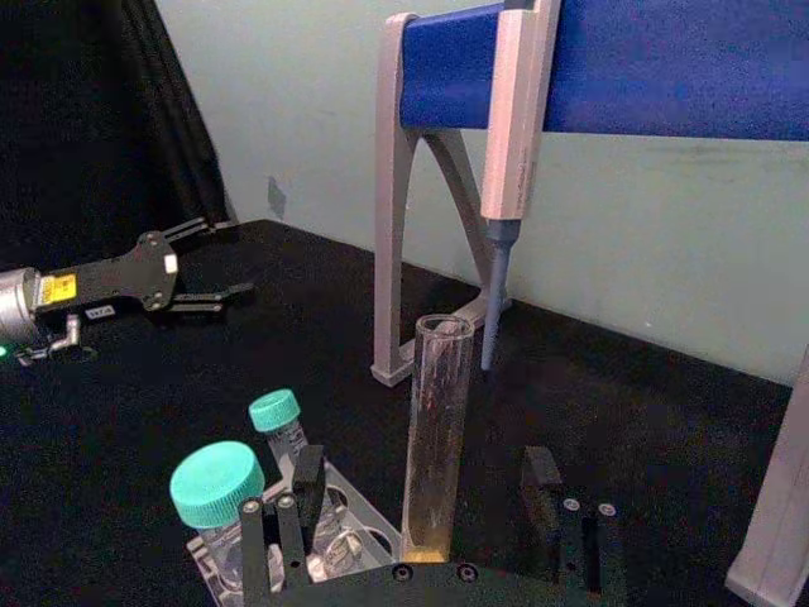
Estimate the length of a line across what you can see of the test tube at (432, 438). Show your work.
True size ≈ 1.8 cm
Edge pixels: (408, 437), (461, 440)
Apparent size = √((461 − 408)² + (440 − 437)²) = 53 px
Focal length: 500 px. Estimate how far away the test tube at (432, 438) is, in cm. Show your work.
Depth = focal length × true size / apparent size = 500 × 1.8 / 53 = 17.0 cm
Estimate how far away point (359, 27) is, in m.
0.52
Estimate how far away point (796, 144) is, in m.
0.29
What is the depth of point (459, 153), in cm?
40.6
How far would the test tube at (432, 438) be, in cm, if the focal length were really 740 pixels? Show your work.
Depth = focal length × true size / apparent size = 740 × 1.8 / 53 = 25.1 cm
